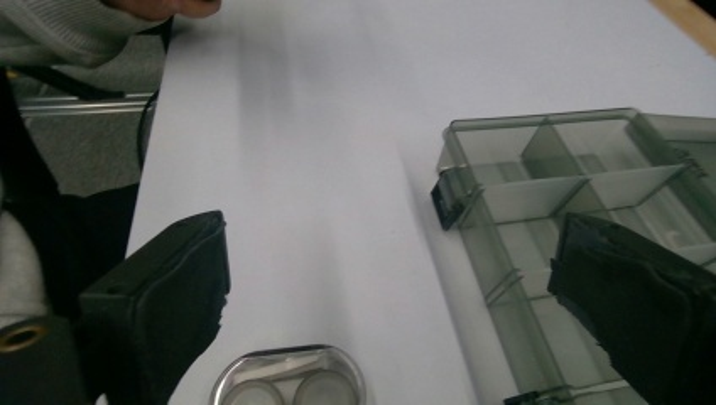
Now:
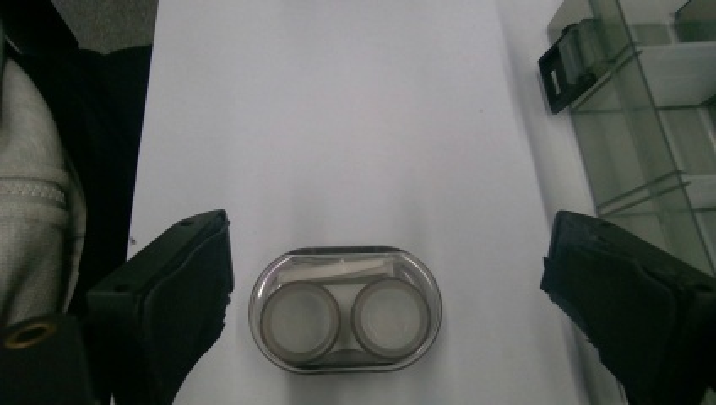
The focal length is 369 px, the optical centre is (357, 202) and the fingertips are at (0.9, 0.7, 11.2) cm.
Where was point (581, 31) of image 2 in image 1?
[449, 175]
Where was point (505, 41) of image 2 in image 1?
[407, 177]
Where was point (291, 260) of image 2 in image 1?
[244, 363]
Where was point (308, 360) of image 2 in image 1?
out of view
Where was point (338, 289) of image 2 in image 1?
[283, 384]
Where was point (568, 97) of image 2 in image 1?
[451, 218]
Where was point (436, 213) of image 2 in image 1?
[361, 314]
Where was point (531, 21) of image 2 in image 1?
[423, 163]
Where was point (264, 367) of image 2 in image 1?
out of view
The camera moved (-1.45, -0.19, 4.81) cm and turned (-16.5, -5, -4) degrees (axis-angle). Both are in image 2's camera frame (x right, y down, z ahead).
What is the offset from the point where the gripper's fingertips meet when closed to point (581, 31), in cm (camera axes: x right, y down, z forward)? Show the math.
Same point in image 1: (449, 175)
Lens distortion: small
Without the rotation = (449, 175) rotated by (16.5, 5, 4) degrees = (497, 69)
Disparity in x = 497 − 581 = -84 px
Pixels from centre = 497 − 357 = 140 px
Depth = (focal length × move right − pixels from centre × move ahead) ÷ disparity = (369 × (-1.45) − 140 × 4.81) ÷ (-84) = (-535.05 − 673.4) ÷ (-84) = -1208.45 ÷ (-84) = 14.4 cm
Right of the camera ≈ 8.9 cm
Down from the camera ≈ -6.8 cm
Offset = (right, down, depth) − fingertips = (8.9, -6.8, 14.4) − (0.9, 0.7, 11.2) = (8.0, -7.5, 3.2) cm
Is that point where the fingertips would close? no
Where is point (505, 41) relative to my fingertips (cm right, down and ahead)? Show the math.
Same point in image 1: (407, 177)
Lens distortion: small
Without the rotation = (407, 177) rotated by (16.5, 5, 4) degrees = (450, 69)
Disparity in x = 450 − 505 = -55 px
Pixels from centre = 450 − 357 = 93 px
Depth = (focal length × move right − pixels from centre × move ahead) ÷ disparity = (369 × (-1.45) − 93 × 4.81) ÷ (-55) = (-535.05 − 447.33) ÷ (-55) = -982.38 ÷ (-55) = 17.9 cm
Right of the camera ≈ 7.3 cm
Down from the camera ≈ -7.9 cm
Offset = (right, down, depth) − fingertips = (7.3, -7.9, 17.9) − (0.9, 0.7, 11.2) = (6.4, -8.6, 6.7) cm
Is that point where the fingertips would close? no
